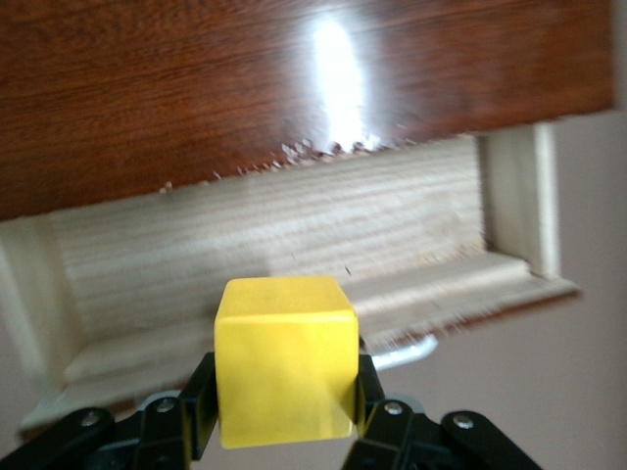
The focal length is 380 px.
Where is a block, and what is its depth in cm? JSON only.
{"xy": [286, 330], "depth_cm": 13.1}
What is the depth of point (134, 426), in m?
0.11
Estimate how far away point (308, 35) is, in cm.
16.3
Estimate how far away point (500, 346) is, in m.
0.45
